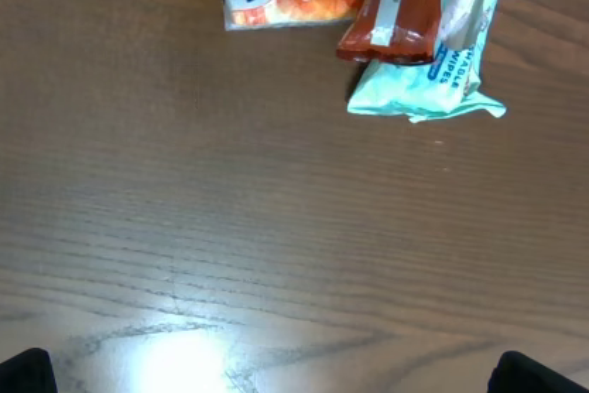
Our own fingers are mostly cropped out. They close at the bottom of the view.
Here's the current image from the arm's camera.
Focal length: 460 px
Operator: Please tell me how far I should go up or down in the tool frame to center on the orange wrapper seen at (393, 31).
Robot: 5.5 cm up
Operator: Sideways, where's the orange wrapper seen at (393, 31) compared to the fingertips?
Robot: 5.9 cm right
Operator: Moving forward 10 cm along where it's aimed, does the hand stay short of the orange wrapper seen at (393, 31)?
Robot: Yes
